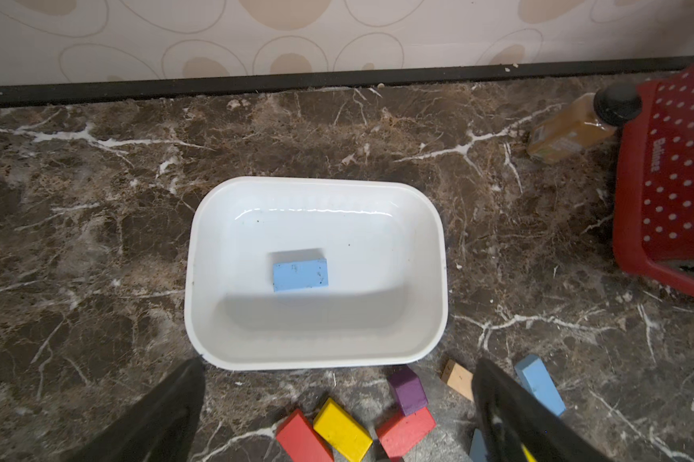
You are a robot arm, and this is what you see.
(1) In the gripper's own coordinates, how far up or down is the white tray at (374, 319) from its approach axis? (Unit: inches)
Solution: down 5.9 inches
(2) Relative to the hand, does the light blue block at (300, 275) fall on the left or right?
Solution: left
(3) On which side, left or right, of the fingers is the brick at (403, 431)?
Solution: right
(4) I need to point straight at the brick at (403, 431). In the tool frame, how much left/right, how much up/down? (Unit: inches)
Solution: right 2.7 inches and down 9.0 inches
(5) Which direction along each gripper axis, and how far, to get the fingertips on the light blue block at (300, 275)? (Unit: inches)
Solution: left 1.7 inches, down 3.7 inches and forward 7.0 inches
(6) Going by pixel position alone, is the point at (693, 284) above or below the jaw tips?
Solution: above
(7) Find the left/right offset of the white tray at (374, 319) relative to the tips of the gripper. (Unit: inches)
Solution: right 1.6 inches
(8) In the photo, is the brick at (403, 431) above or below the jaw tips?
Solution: below
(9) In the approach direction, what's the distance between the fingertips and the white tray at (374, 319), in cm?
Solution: 16.9 centimeters
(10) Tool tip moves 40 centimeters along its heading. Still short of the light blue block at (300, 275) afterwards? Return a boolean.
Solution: false
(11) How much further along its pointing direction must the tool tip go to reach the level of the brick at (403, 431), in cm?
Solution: 9.8 centimeters
